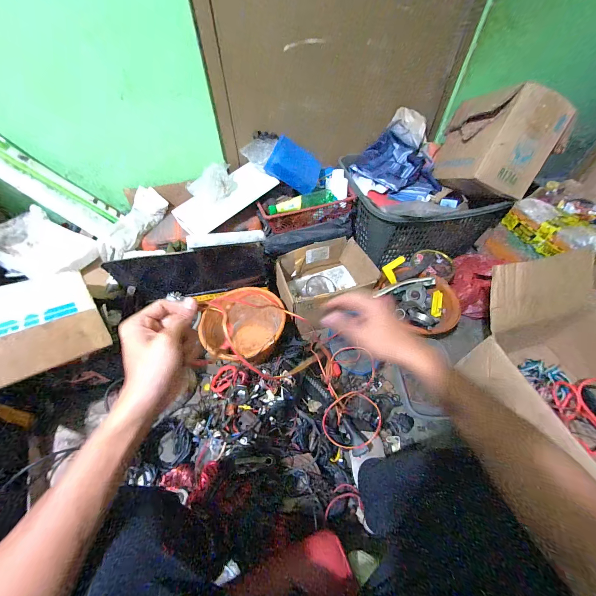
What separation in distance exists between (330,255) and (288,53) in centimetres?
61.6

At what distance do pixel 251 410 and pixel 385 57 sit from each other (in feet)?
3.90

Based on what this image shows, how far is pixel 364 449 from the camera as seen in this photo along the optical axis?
0.67 meters

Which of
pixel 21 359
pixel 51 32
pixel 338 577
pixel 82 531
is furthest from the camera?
pixel 51 32

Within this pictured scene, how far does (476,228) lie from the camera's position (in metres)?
0.96

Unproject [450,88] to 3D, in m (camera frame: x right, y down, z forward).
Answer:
(0.557, -0.765, 0.970)

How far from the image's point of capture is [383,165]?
3.304 ft

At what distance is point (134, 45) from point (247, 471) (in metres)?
1.11

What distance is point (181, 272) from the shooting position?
77.6 centimetres

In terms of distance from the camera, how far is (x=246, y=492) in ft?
1.92

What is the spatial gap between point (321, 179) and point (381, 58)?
0.41 metres

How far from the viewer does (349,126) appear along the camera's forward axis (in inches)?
39.76

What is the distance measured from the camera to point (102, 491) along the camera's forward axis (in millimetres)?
247

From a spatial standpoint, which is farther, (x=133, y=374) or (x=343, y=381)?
(x=343, y=381)

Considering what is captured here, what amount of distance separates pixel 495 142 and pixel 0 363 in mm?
1320

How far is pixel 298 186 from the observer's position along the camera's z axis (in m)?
0.91

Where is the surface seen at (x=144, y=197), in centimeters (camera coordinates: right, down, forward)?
(-52.8, -34.6, 91.6)

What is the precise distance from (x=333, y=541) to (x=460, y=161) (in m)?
1.08

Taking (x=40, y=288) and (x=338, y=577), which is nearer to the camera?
(x=338, y=577)

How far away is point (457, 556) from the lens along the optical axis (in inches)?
15.24

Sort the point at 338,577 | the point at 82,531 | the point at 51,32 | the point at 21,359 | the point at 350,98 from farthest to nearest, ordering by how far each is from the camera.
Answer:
the point at 350,98 → the point at 51,32 → the point at 21,359 → the point at 338,577 → the point at 82,531

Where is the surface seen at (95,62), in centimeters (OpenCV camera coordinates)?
(-53.8, -62.7, 70.9)
